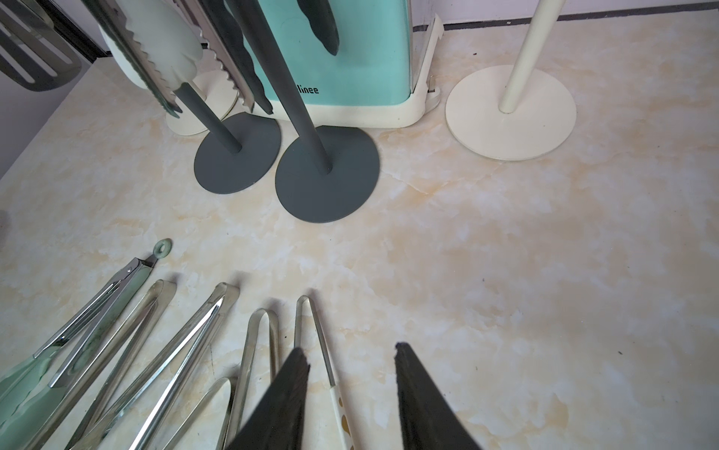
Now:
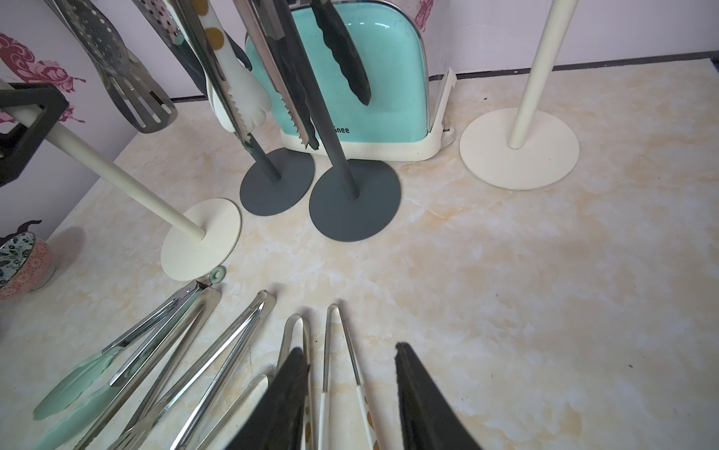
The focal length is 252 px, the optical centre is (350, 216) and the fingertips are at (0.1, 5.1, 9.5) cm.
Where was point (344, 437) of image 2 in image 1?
[316, 440]
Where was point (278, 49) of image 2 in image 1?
out of view
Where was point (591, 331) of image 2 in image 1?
[582, 316]
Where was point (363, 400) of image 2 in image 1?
[336, 400]
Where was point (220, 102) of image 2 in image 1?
[113, 41]
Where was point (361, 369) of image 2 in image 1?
[336, 366]
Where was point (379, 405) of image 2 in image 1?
[355, 405]
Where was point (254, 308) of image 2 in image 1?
[213, 302]
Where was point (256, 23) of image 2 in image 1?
out of view
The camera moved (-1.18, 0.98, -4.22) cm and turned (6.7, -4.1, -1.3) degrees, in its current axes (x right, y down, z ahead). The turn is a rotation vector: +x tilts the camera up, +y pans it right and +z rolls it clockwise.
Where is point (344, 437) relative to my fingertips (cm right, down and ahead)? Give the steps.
Match in image 1: (316, 440)
Lens distortion: small
With the camera's turn undone = (316, 440) rotated by (-6.7, 4.1, 1.3) degrees = (325, 496)
Disparity in y = 496 - 437 = 59 px
Pixels from centre = 496 - 216 = 280 px
Depth = (focal length · move down - pixels from centre · move ahead) / disparity = (252 · 0.98 - 280 · (-4.22)) / 59 = (246.96 - (-1181.6)) / 59 = 1428.56 / 59 = 24.2 cm
Right of the camera ≈ -0.6 cm
Down from the camera ≈ 19.8 cm
From the fingertips = (right, down, depth) - fingertips = (-0.6, 19.8, 24.2) - (0.1, 5.1, 9.5) = (-0.7, 14.7, 14.7) cm
Between the fingers? no
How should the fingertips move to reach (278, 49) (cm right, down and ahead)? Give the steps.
Match in image 1: out of view, so can't triangulate
Depth ≈ 17.3 cm
Right of the camera ≈ -4.9 cm
Down from the camera ≈ -10.7 cm
From the fingertips = (right, down, depth) - fingertips = (-4.9, -10.7, 17.3) - (0.1, 5.1, 9.5) = (-5.0, -15.8, 7.8) cm
Between the fingers? no
